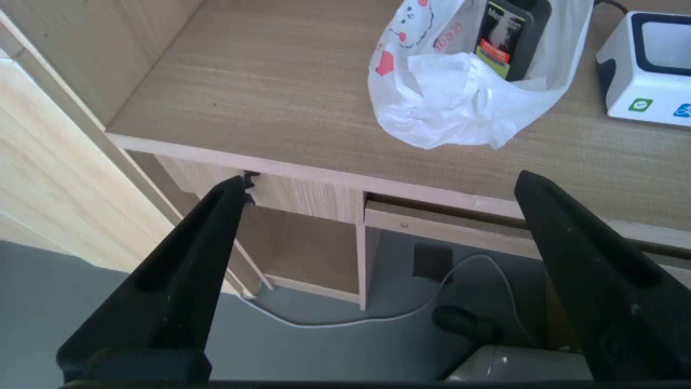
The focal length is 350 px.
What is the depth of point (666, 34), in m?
0.370
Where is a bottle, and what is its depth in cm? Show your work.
Location: (514, 17)
Edge pixels: (482, 21), (537, 44)
Size in the image = sqrt((537 - 482)^2 + (44 - 21)^2) = 60 px
Actual size: about 6.2 cm
Distance = focal length * actual size / size in the image = 350 * 6.2 / 60 = 36.2 cm
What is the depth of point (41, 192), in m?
0.563
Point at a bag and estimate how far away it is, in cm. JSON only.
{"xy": [445, 102], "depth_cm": 27.5}
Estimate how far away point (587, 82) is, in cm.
42.2
